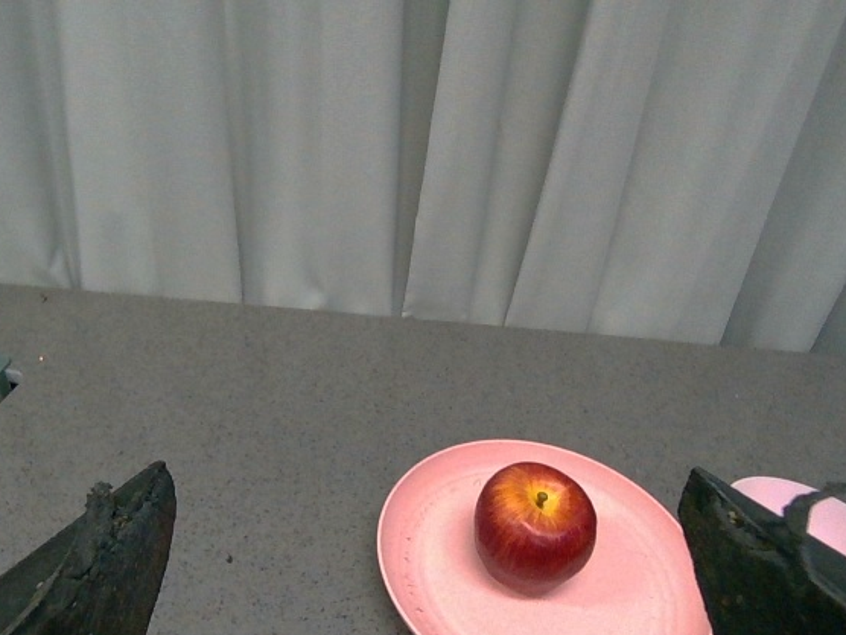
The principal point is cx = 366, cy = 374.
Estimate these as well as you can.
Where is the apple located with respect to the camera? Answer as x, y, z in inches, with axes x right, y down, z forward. (4.2, 3.4, 15.2)
